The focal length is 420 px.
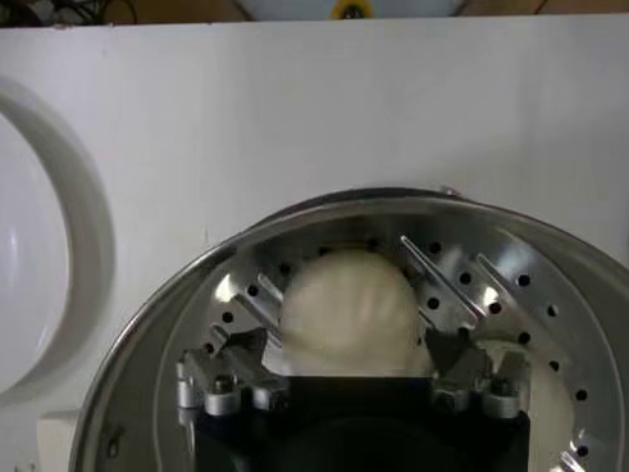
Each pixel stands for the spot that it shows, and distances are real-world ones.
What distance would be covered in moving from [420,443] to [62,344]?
0.417 m

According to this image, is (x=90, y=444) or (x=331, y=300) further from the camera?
(x=331, y=300)

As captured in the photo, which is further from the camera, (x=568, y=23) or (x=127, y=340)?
(x=568, y=23)

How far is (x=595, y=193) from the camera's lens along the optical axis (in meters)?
0.368

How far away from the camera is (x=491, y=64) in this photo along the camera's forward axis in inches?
14.28

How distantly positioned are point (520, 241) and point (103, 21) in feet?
3.564

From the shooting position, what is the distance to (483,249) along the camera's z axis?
0.778 ft

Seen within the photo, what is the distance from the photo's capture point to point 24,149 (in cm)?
37.6

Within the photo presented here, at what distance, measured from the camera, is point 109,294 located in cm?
41.3

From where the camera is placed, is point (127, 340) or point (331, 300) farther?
point (331, 300)

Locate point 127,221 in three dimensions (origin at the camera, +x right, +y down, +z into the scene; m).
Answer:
(-0.177, -0.014, 0.402)

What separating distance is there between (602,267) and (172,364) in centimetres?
23.4

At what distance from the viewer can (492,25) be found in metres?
0.360

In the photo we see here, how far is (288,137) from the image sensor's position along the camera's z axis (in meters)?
0.380

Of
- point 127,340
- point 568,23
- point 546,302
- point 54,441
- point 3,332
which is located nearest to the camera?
point 127,340

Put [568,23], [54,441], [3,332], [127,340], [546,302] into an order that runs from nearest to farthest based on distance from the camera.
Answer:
1. [127,340]
2. [54,441]
3. [546,302]
4. [568,23]
5. [3,332]

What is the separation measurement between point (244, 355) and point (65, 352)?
34.0 centimetres

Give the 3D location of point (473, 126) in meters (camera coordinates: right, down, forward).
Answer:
(0.142, -0.097, 0.368)

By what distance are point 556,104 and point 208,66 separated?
312mm

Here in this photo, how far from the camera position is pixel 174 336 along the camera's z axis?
0.834 feet

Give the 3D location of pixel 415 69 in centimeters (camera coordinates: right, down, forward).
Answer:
(8.9, -14.6, 36.7)

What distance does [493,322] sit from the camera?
0.795ft

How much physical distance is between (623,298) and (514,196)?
0.220m
